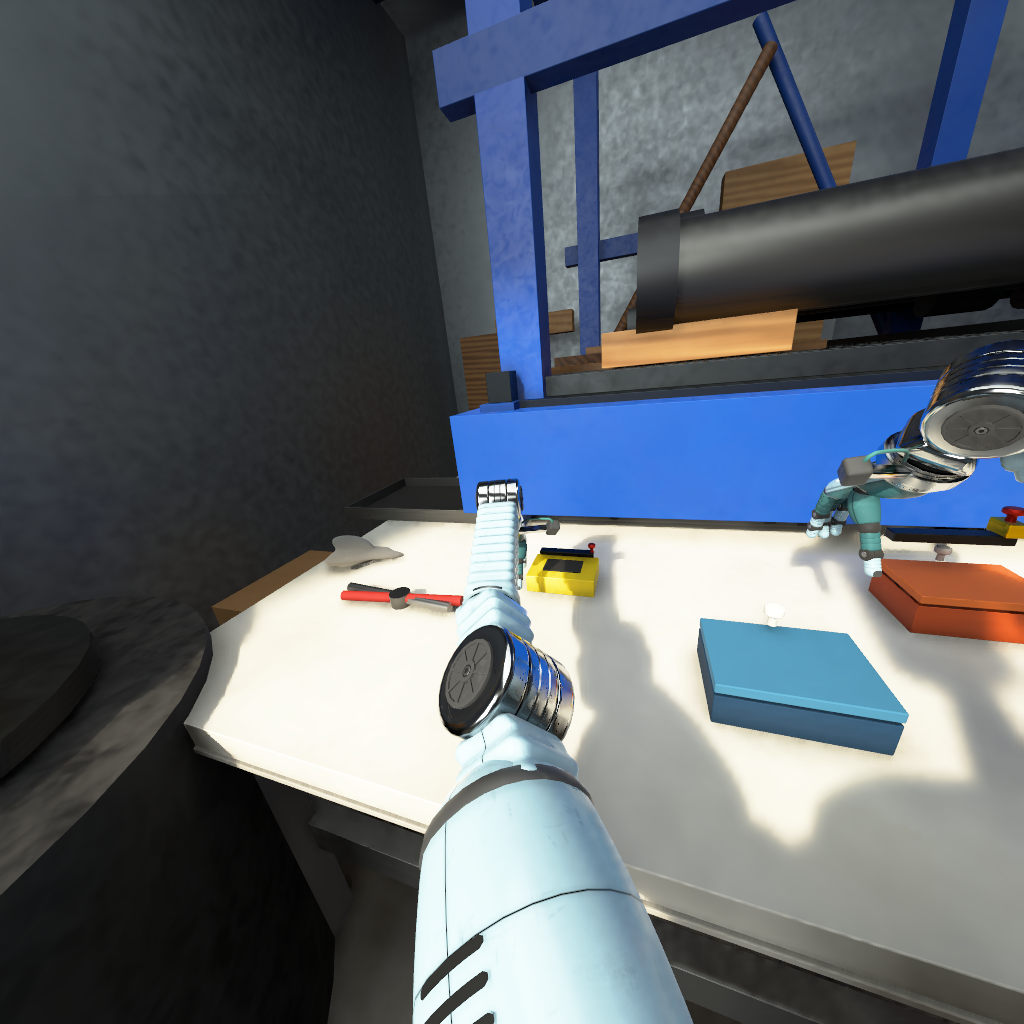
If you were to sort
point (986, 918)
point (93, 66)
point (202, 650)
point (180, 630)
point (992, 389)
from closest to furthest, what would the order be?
point (992, 389) → point (986, 918) → point (202, 650) → point (180, 630) → point (93, 66)

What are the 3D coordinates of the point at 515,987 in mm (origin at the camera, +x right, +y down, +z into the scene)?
(1, 191, 147)

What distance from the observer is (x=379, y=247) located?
113.43 inches

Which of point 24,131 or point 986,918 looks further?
point 24,131

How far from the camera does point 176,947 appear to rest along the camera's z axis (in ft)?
1.58

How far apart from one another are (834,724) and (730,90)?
4.15m

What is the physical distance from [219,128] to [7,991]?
2.88 metres

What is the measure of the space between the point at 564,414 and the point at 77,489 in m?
1.81

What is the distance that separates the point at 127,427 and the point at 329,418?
3.496ft

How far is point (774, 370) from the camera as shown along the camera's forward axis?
2.874ft

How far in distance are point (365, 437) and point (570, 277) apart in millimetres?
2365

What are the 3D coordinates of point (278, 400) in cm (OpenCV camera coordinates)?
(-134.2, -64.1, 210.9)

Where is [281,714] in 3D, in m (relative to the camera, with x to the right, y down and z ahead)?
(-0.336, 0.295, 0.535)

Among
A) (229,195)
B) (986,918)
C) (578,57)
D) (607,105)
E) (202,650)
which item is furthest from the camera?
(607,105)

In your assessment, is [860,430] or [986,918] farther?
[860,430]

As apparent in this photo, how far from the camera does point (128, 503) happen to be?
4.916 ft

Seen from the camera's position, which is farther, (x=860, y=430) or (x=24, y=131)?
(x=24, y=131)

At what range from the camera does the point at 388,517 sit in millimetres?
1262

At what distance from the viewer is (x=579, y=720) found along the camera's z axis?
1.577 ft

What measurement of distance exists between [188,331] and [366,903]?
227.1cm

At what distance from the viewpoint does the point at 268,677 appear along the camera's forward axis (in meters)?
0.61

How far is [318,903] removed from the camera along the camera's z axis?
2.793ft

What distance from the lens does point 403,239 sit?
3166mm
